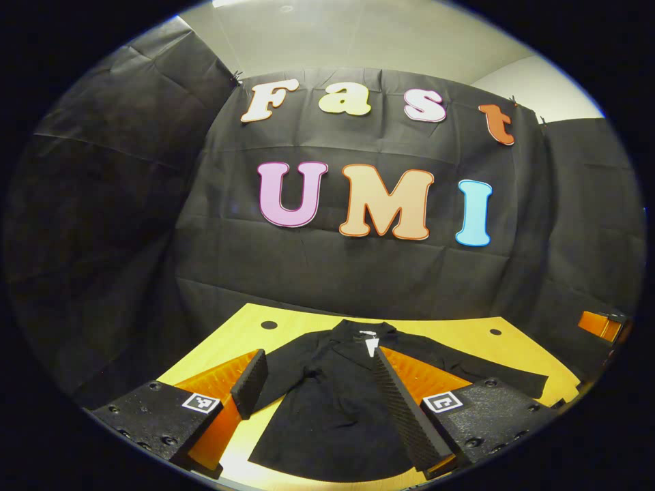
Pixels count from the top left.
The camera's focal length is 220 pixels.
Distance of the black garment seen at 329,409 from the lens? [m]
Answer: About 0.279 m
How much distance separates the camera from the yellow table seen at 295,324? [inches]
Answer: About 24.6 in
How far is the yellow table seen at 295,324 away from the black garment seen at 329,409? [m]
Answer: About 0.366 m
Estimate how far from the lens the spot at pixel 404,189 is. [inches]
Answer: About 28.4 in
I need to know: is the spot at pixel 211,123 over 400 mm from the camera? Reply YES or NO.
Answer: YES
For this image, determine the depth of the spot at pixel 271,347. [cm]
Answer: About 47.7 cm
